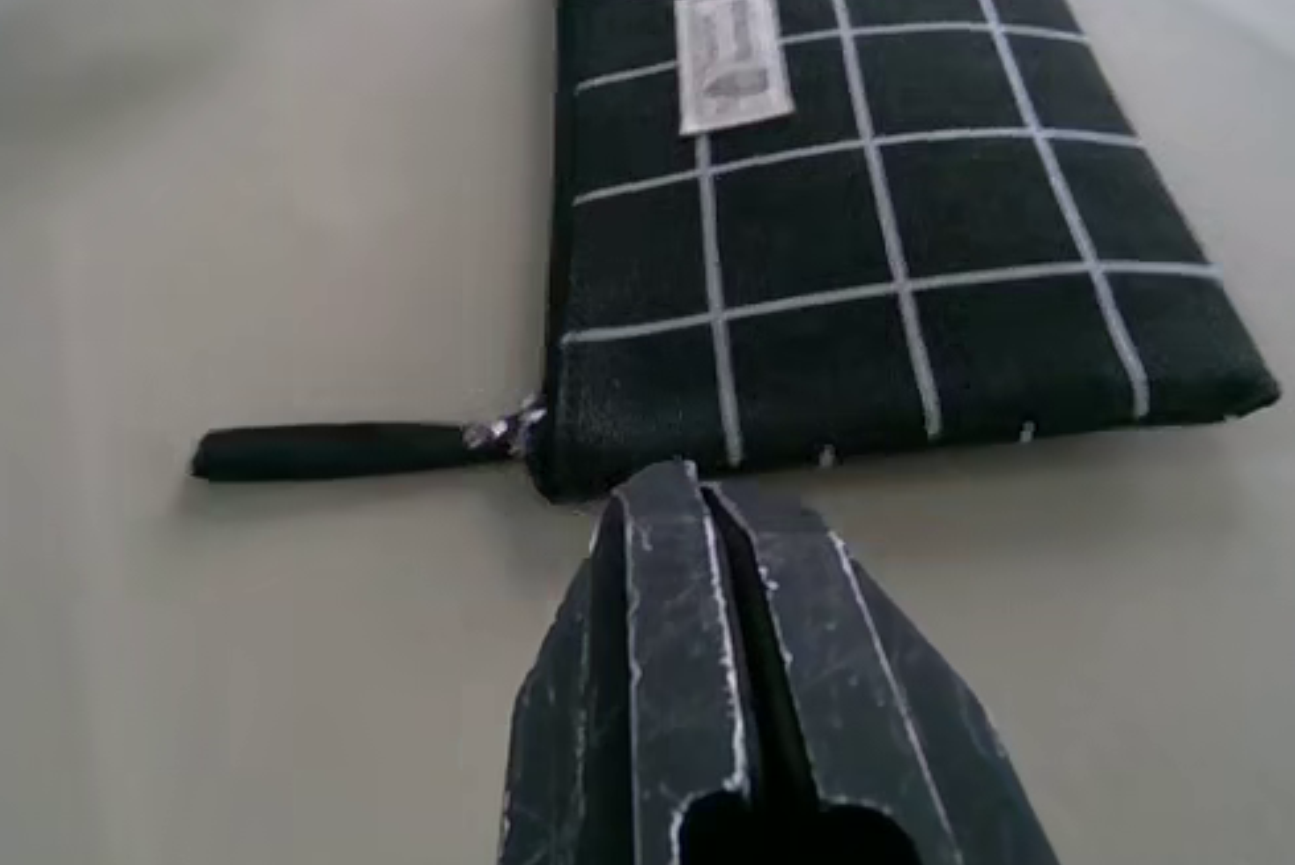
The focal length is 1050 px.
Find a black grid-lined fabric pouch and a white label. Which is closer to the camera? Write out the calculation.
Black grid-lined fabric pouch: pixel (944, 255), depth: about 20.6 cm
White label: pixel (733, 83), depth: about 25.0 cm
Compare the depths: 20.6 < 25.0
Closer to the camera: black grid-lined fabric pouch
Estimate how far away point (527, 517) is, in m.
0.20
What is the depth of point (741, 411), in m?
0.19
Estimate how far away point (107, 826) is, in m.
0.17
